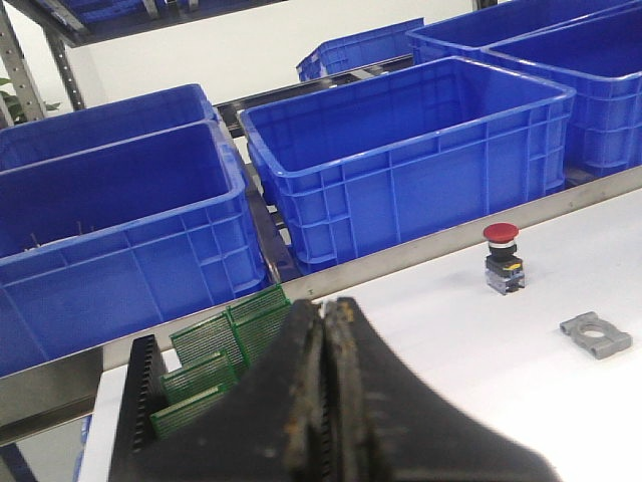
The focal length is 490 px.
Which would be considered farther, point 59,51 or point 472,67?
point 59,51

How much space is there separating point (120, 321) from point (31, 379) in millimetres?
122

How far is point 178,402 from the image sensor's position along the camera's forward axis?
0.42 meters

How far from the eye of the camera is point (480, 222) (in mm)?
702

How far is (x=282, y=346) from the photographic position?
0.10 metres

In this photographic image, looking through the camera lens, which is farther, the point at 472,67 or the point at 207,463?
the point at 472,67

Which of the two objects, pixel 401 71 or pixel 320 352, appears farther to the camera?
pixel 401 71

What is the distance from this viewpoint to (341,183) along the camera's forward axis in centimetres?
61.5

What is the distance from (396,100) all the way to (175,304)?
55.3 centimetres

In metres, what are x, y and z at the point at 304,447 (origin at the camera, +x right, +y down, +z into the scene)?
(-0.002, 0.031, 0.067)

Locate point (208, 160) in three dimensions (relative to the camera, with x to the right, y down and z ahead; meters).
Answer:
(-0.197, -0.102, 0.855)

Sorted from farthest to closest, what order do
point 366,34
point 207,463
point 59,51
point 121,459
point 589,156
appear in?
point 59,51 > point 366,34 > point 589,156 > point 121,459 > point 207,463

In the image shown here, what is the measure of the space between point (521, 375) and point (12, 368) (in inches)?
22.60

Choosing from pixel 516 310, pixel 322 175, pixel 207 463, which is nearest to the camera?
pixel 207 463

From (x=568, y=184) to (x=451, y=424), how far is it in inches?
30.51

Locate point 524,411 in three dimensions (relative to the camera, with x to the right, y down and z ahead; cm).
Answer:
(17.2, 16.4, 42.3)

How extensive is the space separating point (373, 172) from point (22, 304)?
43.8 centimetres

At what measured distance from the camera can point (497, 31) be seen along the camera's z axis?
1.27m

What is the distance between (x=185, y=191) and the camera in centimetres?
86.6

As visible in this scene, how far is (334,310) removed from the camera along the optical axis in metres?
0.11

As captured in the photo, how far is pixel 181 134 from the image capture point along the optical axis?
82.8 centimetres

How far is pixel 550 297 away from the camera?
0.56 meters

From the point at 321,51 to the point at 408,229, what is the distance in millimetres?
1399
